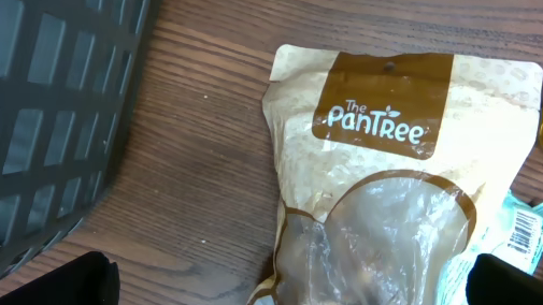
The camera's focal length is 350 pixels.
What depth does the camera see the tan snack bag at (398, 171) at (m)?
About 0.195 m.

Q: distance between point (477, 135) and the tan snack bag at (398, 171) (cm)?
It's about 4.5 cm.

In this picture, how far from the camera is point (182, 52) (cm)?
Around 25.1 cm.

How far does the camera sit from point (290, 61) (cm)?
Roughly 24.2 cm from the viewpoint.

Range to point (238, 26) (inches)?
I'd say 9.7 in.

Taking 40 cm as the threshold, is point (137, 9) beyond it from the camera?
Nope.

